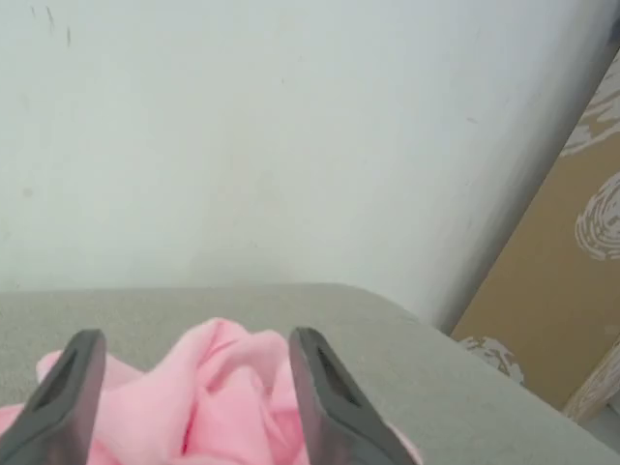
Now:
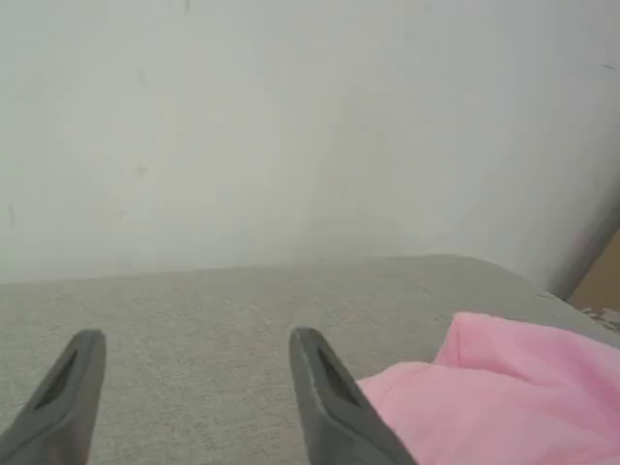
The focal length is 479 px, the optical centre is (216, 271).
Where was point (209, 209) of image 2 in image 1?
[99, 234]
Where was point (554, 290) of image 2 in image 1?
[441, 320]
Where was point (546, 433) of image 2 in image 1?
hidden
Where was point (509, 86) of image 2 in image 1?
[382, 132]
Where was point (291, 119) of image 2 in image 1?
[178, 151]
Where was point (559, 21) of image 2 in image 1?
[423, 77]
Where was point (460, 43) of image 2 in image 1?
[334, 90]
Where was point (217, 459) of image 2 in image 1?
hidden
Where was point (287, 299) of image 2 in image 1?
[158, 316]
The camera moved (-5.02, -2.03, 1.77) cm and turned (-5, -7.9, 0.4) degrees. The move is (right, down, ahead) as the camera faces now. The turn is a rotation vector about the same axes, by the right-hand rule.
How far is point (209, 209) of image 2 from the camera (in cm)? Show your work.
Match in image 1: (99, 234)
Lens distortion: small
With the camera's turn undone = (99, 234) rotated by (5, 7.9, -0.4) degrees = (166, 193)
Disparity in x = 166 − 209 = -43 px
Pixels from centre = 166 − 216 = -50 px
Depth = (focal length × move right − pixels from centre × move ahead) ÷ disparity = (479 × (-5.02) − (-50) × 1.77) ÷ (-43) = (-2404.58 − (-88.5)) ÷ (-43) = -2316.08 ÷ (-43) = 53.9 cm
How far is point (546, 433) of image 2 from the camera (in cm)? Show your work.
Match in image 1: hidden, so can't triangulate
Depth ≈ 21.2 cm
